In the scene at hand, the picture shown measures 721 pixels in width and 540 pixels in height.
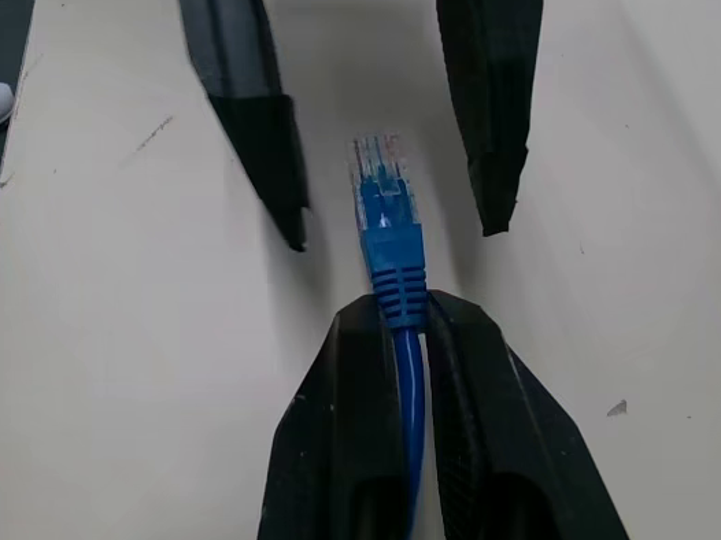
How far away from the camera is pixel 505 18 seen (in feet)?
0.327

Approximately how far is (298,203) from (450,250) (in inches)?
2.19

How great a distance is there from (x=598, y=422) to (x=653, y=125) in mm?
104

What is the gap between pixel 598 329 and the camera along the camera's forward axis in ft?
0.482

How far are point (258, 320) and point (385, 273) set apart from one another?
5.2 cm

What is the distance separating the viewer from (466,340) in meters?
0.078

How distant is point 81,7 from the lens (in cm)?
18.3

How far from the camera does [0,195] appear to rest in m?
0.151

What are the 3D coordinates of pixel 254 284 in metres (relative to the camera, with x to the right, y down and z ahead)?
(-0.028, 0.004, 0.144)

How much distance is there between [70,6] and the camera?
183 mm

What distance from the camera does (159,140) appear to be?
162 millimetres

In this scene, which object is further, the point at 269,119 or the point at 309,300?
the point at 309,300

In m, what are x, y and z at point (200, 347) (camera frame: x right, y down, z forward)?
(-0.040, 0.020, 0.137)

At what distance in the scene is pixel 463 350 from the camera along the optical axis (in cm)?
7.6

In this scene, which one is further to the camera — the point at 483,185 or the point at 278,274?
the point at 278,274

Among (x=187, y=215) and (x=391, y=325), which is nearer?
(x=391, y=325)

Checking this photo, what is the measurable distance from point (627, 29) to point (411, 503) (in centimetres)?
18.9
